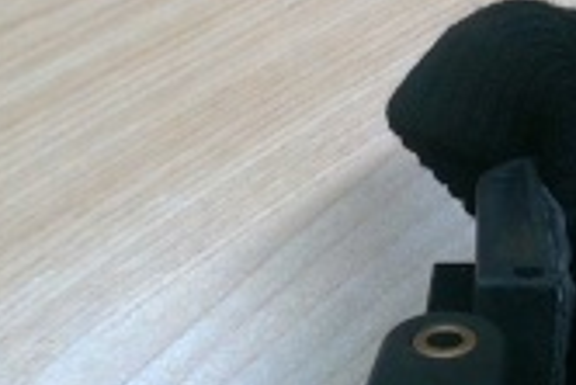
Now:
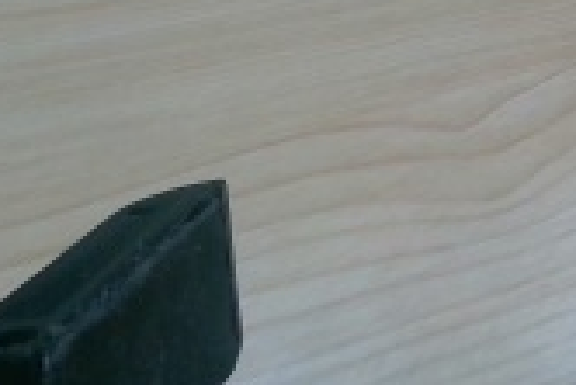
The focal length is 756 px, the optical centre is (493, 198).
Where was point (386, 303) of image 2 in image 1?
out of view
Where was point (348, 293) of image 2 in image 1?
out of view
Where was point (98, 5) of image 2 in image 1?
out of view
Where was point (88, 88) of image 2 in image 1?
out of view
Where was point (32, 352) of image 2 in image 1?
on the gripper
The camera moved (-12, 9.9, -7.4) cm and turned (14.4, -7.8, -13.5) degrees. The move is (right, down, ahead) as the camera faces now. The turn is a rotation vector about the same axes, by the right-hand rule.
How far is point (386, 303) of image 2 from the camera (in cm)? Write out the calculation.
Match in image 1: out of view, so can't triangulate
Depth by eye ≈ 15.8 cm
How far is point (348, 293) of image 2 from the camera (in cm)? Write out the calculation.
Match in image 1: out of view, so can't triangulate
Depth by eye ≈ 15.9 cm
